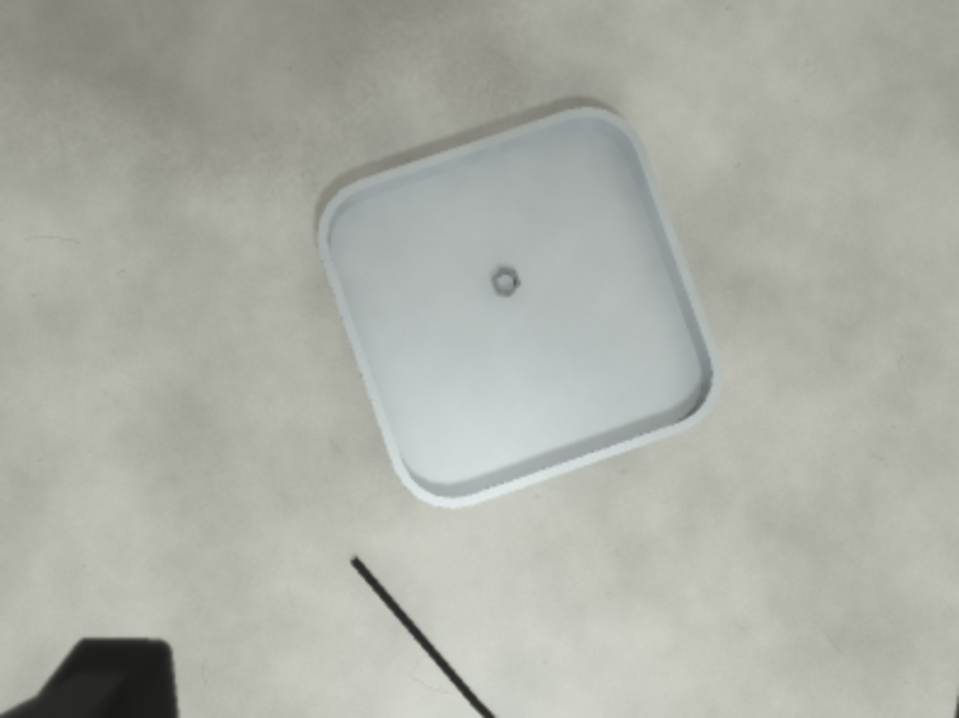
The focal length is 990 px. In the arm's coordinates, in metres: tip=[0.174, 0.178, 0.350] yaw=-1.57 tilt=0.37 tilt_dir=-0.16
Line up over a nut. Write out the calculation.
Nut: pixel (512, 276)
Going straight down, the gripper lands at: (446, 560)
Gap right in the image ≈ 0.024 m
Gap up in the image ≈ 0.107 m
Image right, in the arm's axes = (cos(yaw), sin(yaw)) = (cos(-1.57), sin(-1.57)) = (0.001, -1.000)
Image up, in the arm's axes = (-sin(yaw), cos(yaw)) = (1.000, 0.001)
Move = gap right × image right + gap up × image up = 0.024 × (0.001, -1.000) + 0.107 × (1.000, 0.001) = (0.107, -0.024) m
Target = tip + move = (0.174, 0.178) + (0.107, -0.024) = (0.281, 0.154) m
Length of the move = √(0.107² + (-0.024)²) = 0.110 m
Lined up before the move (within 0.02 m)? 0.110 ≥ 0.02, so no
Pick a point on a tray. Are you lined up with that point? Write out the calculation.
Tray: pixel (541, 349)
Going straight down, the gripper lands at: (446, 560)
Gap right in the image ≈ 0.035 m
Gap up in the image ≈ 0.080 m
Image right, in the arm's axes = (cos(yaw), sin(yaw)) = (cos(-1.57), sin(-1.57)) = (0.001, -1.000)
Image up, in the arm's axes = (-sin(yaw), cos(yaw)) = (1.000, 0.001)
Move = gap right × image right + gap up × image up = 0.035 × (0.001, -1.000) + 0.080 × (1.000, 0.001) = (0.080, -0.035) m
Target = tip + move = (0.174, 0.178) + (0.080, -0.035) = (0.254, 0.143) m
Length of the move = √(0.080² + (-0.035)²) = 0.087 m
Lined up (within 0.02 m)? 0.087 ≥ 0.02, so no
